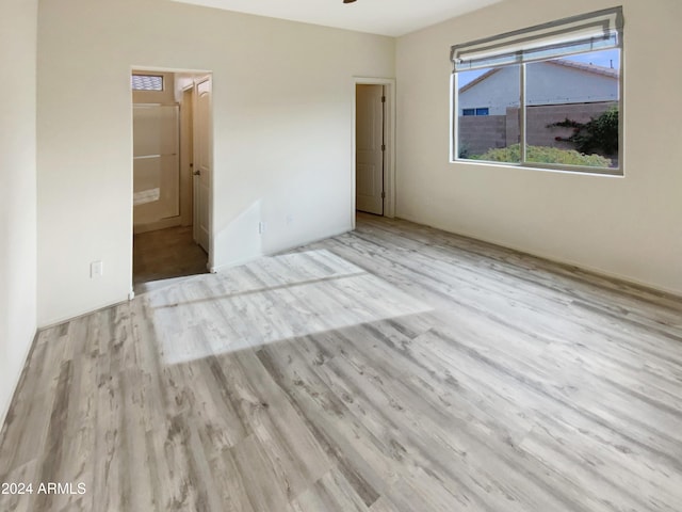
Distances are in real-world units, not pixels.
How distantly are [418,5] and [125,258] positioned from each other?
3.97 metres

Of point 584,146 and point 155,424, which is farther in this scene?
point 584,146

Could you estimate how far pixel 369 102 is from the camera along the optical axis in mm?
6617

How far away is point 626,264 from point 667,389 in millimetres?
1970

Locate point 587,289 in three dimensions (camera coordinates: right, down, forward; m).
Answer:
(2.20, 0.30, 3.65)

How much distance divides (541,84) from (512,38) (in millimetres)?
588

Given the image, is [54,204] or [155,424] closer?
[155,424]

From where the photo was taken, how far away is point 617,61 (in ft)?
12.2

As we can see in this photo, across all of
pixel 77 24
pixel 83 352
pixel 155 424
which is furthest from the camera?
pixel 77 24

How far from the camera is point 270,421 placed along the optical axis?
2004 millimetres

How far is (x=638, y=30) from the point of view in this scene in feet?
11.3

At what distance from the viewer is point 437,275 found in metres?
4.07

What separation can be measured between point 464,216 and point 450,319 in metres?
2.65

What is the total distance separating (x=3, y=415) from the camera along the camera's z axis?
2004 millimetres

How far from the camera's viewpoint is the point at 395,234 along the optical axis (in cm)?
566

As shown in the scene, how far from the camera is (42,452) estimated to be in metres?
1.80

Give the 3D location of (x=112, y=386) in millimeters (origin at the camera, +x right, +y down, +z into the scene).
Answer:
(-1287, 735, 2309)

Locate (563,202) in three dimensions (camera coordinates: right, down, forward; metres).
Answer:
(2.31, -0.56, 4.25)

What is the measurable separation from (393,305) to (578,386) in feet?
4.78

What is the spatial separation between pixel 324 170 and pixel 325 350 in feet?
10.3

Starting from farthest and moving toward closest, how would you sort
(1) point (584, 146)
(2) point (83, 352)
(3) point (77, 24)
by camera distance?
(1) point (584, 146)
(3) point (77, 24)
(2) point (83, 352)

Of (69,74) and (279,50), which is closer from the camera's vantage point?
(69,74)

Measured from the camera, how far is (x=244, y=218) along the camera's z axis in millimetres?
4590
